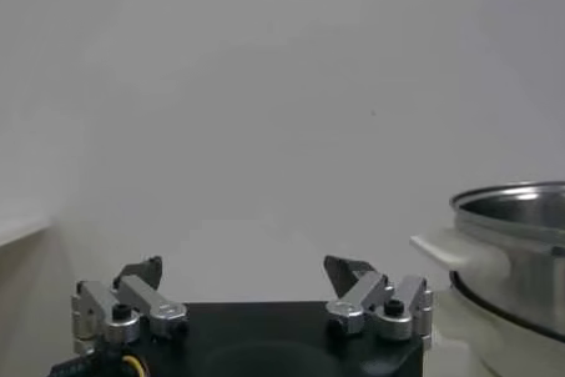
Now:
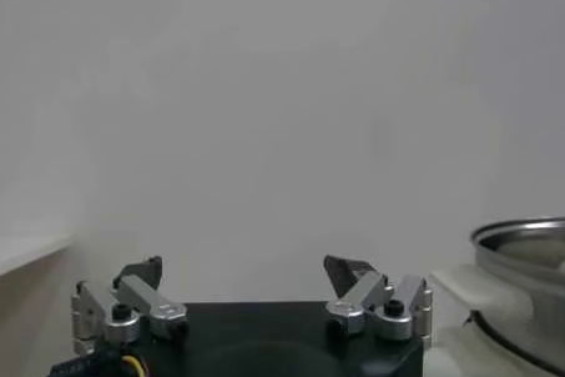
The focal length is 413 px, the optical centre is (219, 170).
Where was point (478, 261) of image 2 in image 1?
[457, 224]
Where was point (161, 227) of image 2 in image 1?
[142, 206]
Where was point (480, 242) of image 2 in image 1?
[461, 206]
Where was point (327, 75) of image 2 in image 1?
[307, 47]
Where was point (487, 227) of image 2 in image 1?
[468, 193]
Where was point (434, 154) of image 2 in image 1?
[415, 125]
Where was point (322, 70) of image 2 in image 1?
[302, 42]
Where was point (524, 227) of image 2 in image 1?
[504, 193]
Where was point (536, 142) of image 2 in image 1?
[515, 112]
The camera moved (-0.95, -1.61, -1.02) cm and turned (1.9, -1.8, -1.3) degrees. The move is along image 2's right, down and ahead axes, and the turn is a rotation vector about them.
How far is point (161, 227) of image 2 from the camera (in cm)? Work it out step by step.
In image 1: (142, 206)
Lens distortion: small
Corrected for the turn = (142, 206) rotated by (-1.9, 1.8, 1.3) degrees = (154, 218)
Shift in y = 218 − 227 = -9 px, too small to triangulate
Estimated depth ≈ 67.8 cm
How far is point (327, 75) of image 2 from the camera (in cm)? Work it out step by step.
In image 1: (307, 47)
Lens distortion: small
Corrected for the turn = (307, 47) rotated by (-1.9, 1.8, 1.3) degrees = (322, 63)
Shift in y = 63 − 75 = -12 px
Pixels from centre = 63 − 170 = -107 px
Depth = (focal length × move down − pixels from centre × move ahead) / shift = (413 × (-1.61) − (-107) × (-1.02)) / (-12) = (-664.93 − 109.14) / (-12) = -774.07 / (-12) = 64.5 cm
